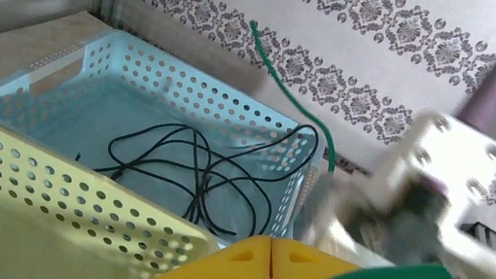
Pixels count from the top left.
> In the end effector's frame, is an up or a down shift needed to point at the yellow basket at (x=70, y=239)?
down
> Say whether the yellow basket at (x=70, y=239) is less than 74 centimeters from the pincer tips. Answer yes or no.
yes
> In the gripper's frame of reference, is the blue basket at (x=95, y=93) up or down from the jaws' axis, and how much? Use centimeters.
10.9 down
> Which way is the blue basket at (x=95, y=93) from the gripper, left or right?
left
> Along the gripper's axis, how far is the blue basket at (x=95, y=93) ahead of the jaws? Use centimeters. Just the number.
36.6
